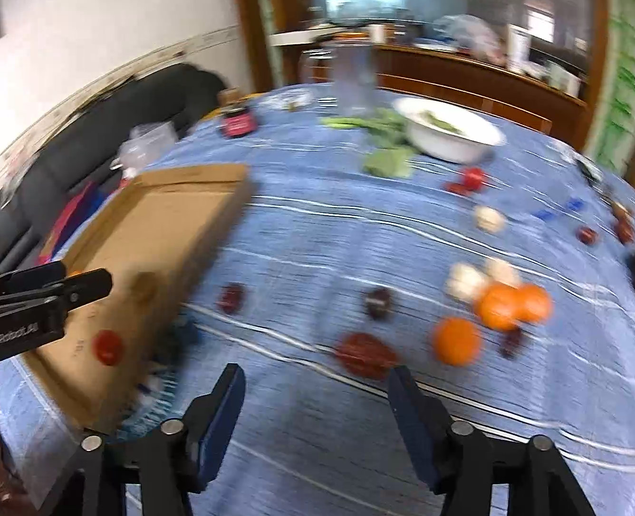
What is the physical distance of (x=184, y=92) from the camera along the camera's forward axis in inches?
42.18

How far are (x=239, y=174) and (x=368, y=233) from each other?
0.162m

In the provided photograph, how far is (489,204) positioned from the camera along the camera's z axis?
0.938 ft

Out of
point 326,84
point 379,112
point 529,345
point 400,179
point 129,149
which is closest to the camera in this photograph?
point 529,345

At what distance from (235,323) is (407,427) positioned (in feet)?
0.553

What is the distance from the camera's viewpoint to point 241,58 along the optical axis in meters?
1.374

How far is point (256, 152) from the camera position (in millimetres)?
415

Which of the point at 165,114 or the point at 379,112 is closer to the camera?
the point at 379,112

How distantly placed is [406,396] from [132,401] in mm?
208

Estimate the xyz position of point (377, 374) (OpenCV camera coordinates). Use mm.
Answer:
(39, 74, 173)

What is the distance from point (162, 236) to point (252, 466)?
26.4cm

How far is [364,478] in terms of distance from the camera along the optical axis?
0.136 metres

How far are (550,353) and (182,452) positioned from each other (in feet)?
0.825

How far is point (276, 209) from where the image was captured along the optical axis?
314 mm

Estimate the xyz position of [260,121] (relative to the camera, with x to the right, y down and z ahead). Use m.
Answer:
(-0.107, -0.263, 0.509)

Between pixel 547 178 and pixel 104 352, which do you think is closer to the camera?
pixel 104 352

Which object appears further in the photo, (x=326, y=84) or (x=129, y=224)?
(x=326, y=84)

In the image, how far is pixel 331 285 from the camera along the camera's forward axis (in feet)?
0.772

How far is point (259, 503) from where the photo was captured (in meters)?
0.128

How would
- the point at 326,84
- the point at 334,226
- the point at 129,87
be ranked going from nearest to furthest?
the point at 334,226 < the point at 326,84 < the point at 129,87

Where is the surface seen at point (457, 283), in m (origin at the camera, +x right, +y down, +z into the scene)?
(0.107, 0.018, 0.205)

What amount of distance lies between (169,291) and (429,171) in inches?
12.57

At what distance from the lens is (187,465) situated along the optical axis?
2.19 inches
